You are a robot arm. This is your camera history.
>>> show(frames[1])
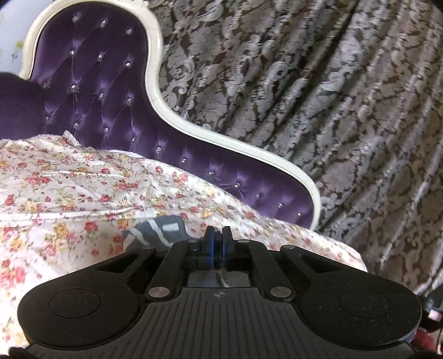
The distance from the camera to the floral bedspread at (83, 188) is 0.362 meters.
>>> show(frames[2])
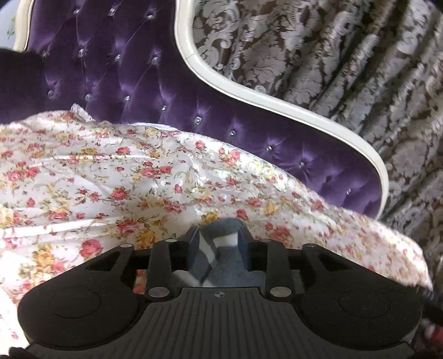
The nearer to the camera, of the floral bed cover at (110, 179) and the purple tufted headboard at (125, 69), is the floral bed cover.
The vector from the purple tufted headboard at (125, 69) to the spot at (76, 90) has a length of 0.130 meters.
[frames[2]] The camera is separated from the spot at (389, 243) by 0.456 meters.
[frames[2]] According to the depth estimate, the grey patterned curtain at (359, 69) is 0.365 meters from the camera.
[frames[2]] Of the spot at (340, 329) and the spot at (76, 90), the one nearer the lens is the spot at (340, 329).
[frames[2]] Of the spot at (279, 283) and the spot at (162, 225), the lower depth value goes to the spot at (279, 283).
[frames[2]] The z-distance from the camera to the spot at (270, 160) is 0.484 meters.
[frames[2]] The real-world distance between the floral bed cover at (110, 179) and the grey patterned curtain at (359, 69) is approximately 0.587 meters.
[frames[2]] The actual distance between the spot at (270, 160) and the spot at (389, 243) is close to 0.471 meters.
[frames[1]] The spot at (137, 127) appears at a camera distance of 0.593 meters.
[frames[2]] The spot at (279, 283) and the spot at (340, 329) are 0.028 meters apart.
